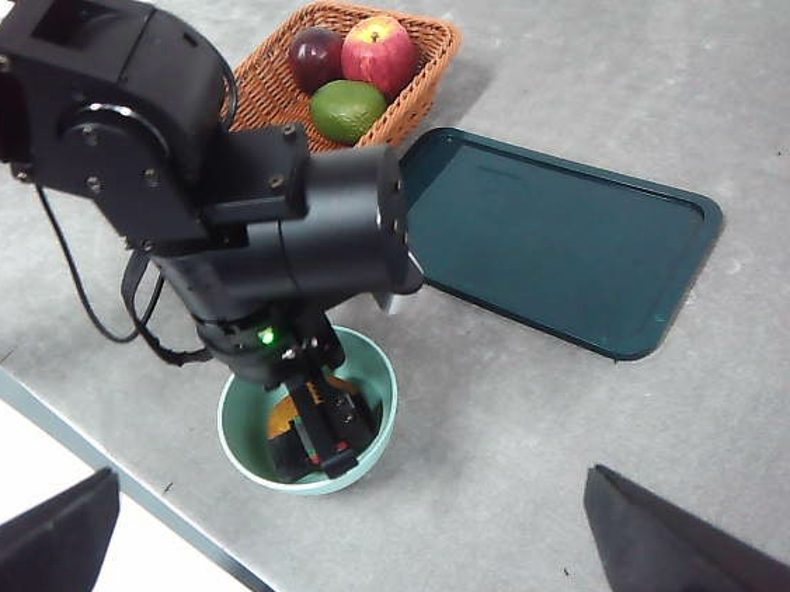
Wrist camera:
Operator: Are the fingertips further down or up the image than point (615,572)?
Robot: Up.
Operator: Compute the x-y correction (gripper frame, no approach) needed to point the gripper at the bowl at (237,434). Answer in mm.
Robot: left: 77 and down: 142
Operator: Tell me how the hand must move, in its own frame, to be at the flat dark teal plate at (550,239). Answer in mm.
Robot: right: 158, down: 40 and forward: 394
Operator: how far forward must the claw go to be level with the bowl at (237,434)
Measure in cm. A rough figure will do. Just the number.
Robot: 27
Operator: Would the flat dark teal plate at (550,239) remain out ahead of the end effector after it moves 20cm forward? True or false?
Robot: True.
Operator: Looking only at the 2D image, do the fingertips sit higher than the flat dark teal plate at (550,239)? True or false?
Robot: False.
